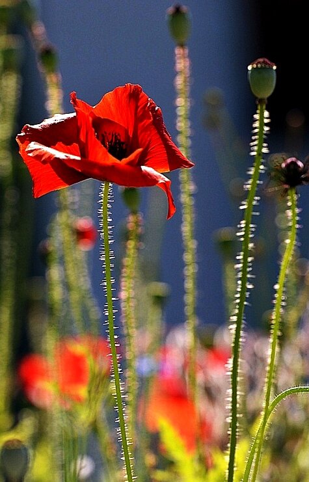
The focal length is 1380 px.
1. How long does the green seed pod located at (x=262, y=77) measure from end to end?
1.6 centimeters
2. Width across the green seed pod located at (x=262, y=77), please.
1.1 centimeters
3. Longest visible extent of the poppy petal located at (x=106, y=170)?
[A] 5.5 centimeters
[B] 3.9 centimeters
[A]
4. Compute the depth of the hairy stem located at (x=131, y=314) in camera coordinates.
[A] 107.9 centimeters
[B] 188.8 centimeters
[C] 61.6 centimeters
[C]
